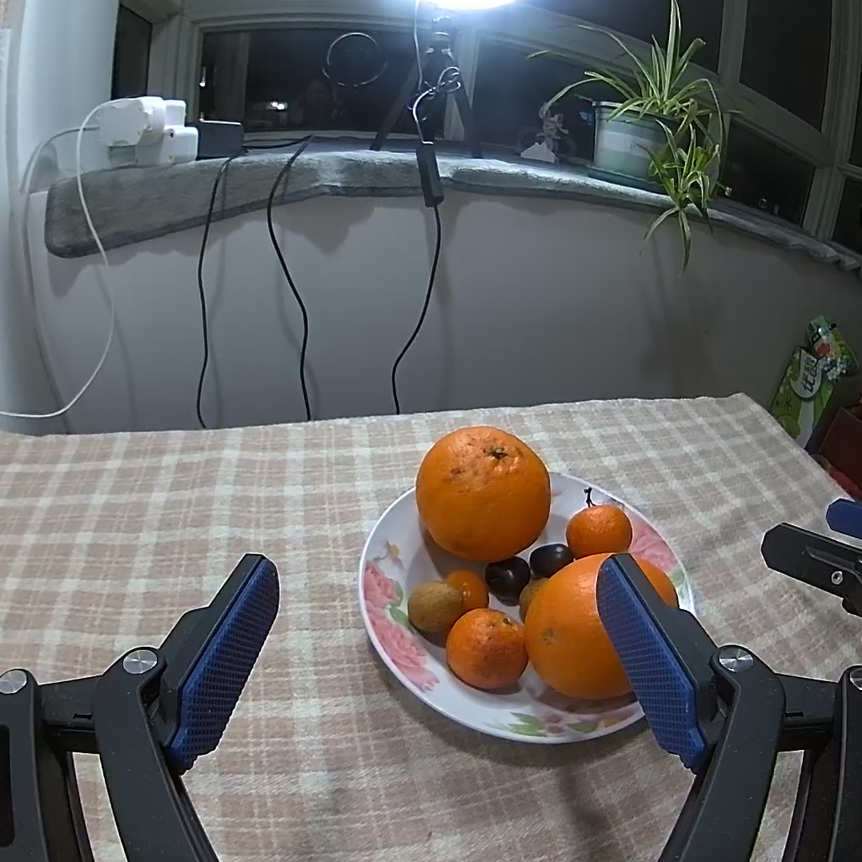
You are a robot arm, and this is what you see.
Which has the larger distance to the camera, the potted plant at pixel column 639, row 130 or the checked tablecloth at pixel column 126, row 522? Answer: The potted plant.
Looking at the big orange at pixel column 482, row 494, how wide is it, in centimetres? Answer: Roughly 7.0 cm.
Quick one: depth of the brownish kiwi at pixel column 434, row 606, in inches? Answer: Roughly 8.6 in.
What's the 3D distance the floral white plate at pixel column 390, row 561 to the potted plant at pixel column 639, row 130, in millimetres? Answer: Roughly 608 mm.
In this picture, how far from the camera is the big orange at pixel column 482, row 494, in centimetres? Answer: Roughly 23.6 cm.
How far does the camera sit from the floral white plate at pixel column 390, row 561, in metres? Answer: Roughly 0.249 m.
